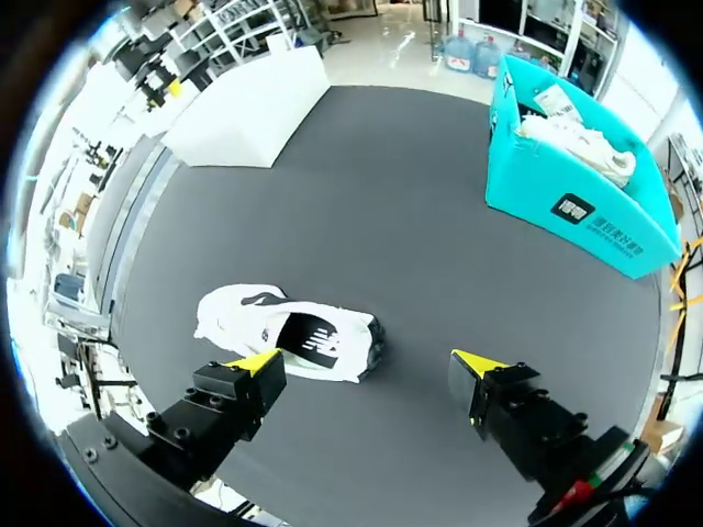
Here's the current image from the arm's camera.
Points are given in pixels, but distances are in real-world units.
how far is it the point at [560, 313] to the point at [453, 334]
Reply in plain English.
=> Straight-line distance, the point at [560, 313] to the point at [453, 334]: 18.5 centimetres.
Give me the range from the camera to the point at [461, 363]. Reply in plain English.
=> The range from the camera to the point at [461, 363] is 9.4 centimetres.
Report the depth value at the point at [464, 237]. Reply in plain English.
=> The range from the camera to the point at [464, 237] is 31.2 centimetres.
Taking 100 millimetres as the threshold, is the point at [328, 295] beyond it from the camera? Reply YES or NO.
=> YES
